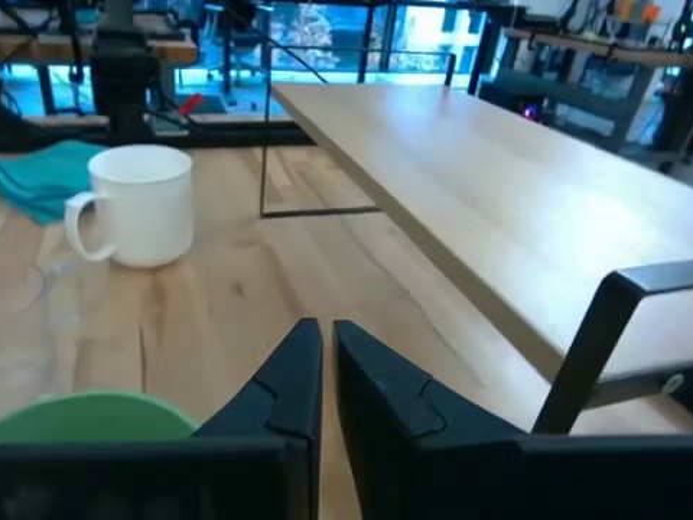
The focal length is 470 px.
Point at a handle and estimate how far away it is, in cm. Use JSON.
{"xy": [81, 200], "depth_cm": 36.2}
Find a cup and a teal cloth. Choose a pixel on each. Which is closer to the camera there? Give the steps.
Cup: pixel (139, 166), depth ≈ 42.1 cm
Teal cloth: pixel (36, 179), depth ≈ 54.0 cm
Depths: 42.1 < 54.0
Closer to the camera: cup
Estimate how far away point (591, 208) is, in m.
0.244
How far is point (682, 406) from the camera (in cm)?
32.5
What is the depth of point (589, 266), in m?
0.190
